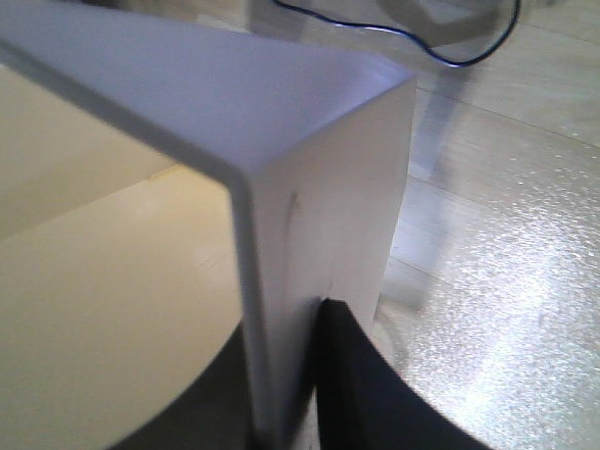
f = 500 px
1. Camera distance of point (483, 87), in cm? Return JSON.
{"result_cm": 71.6}
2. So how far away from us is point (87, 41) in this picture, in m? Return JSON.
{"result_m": 0.105}
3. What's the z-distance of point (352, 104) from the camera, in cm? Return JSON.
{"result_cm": 12.3}
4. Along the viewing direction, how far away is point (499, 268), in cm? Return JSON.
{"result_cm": 69.6}
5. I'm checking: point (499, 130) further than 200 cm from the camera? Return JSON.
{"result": false}
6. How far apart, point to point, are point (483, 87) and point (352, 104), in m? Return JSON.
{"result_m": 0.663}
